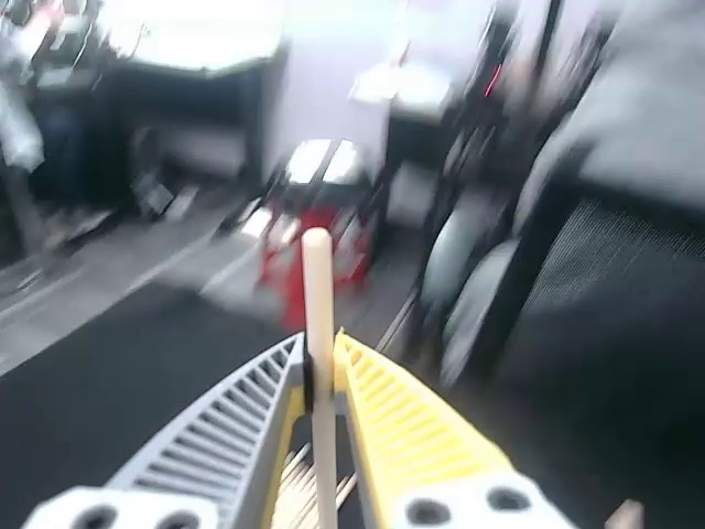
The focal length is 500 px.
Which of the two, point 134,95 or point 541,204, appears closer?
point 541,204

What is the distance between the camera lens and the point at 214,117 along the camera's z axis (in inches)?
83.73

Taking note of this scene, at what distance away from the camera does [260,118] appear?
82.76 inches

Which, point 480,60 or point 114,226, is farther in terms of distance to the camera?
point 114,226

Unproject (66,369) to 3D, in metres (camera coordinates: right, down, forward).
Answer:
(-0.274, 0.111, 0.504)

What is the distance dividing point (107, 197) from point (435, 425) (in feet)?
8.037

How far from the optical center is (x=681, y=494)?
0.429 meters

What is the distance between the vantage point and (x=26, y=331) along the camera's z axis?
162.2 cm

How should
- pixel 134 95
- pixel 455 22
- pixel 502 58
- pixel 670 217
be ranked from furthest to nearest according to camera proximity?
pixel 134 95 → pixel 455 22 → pixel 502 58 → pixel 670 217

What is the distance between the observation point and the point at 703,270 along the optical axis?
0.442 meters

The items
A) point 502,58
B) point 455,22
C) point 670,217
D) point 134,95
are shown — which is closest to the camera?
point 670,217

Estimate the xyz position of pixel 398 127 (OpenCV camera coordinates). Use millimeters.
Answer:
(188, -428, 1634)

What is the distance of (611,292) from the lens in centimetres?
49.9

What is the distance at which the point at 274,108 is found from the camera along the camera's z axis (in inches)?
80.78

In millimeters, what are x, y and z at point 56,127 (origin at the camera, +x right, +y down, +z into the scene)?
(-1108, -512, 1964)

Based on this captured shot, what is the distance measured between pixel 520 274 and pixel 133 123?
212.4 cm

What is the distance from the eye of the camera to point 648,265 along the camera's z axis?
0.465m

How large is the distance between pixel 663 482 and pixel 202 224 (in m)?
2.119

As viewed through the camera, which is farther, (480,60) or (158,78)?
(158,78)

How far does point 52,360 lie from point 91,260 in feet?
5.361

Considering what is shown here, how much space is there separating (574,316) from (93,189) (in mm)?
2172

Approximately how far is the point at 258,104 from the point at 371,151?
537 millimetres

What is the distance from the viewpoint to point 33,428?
44.2 centimetres
